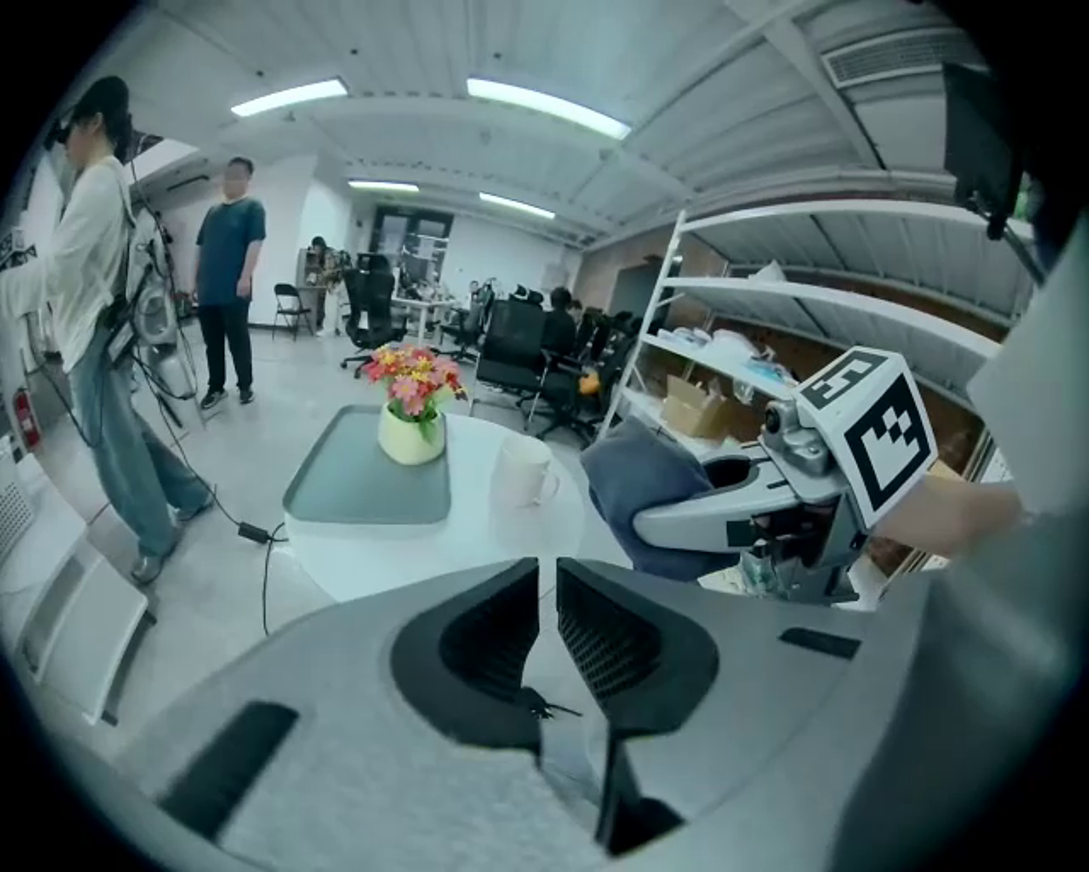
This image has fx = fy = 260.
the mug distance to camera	363 mm.
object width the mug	90 mm.
